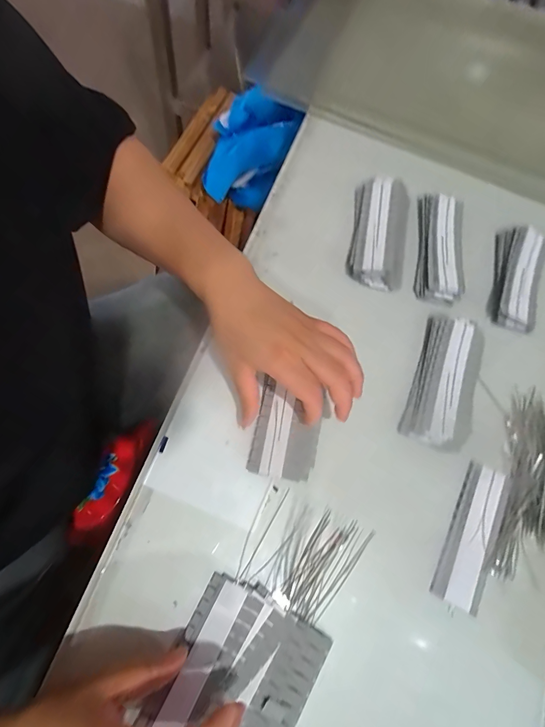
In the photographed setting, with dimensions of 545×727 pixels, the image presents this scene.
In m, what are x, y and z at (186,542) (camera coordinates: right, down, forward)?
(-0.076, 0.156, 0.283)

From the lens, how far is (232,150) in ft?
2.575

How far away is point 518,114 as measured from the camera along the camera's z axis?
818mm

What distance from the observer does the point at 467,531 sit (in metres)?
0.319

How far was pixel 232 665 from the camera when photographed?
24.6 centimetres

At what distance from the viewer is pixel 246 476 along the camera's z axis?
0.309 m

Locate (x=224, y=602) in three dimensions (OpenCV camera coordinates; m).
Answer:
(-0.040, 0.194, 0.264)

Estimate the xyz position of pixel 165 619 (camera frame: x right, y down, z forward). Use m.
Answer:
(-0.088, 0.209, 0.260)

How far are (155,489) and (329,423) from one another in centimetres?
20.8

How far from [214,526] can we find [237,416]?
10.1 centimetres

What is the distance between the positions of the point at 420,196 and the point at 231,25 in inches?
44.54

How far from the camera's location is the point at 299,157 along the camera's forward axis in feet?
1.575

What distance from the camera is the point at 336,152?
0.488 m

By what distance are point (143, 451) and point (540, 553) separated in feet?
1.685

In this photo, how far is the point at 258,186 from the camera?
0.739m

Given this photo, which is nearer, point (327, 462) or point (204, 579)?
point (204, 579)

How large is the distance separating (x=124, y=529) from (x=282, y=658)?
0.162m

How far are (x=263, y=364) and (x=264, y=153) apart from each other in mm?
630

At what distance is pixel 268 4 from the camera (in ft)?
2.811

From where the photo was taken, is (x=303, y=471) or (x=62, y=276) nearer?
(x=303, y=471)

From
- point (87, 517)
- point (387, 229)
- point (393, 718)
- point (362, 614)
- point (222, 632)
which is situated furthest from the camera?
point (87, 517)

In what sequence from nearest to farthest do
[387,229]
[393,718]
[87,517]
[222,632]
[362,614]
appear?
[222,632] < [393,718] < [362,614] < [387,229] < [87,517]

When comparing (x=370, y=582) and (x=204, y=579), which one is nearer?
(x=204, y=579)
